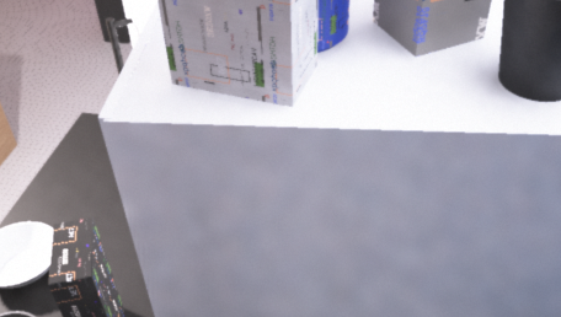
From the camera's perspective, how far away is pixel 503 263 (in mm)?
526

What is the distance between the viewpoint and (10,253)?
0.885 meters

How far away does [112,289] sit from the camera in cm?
75.1

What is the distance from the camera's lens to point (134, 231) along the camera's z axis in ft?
1.760

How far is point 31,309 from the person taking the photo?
81.8cm

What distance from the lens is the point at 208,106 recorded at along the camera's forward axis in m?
0.469
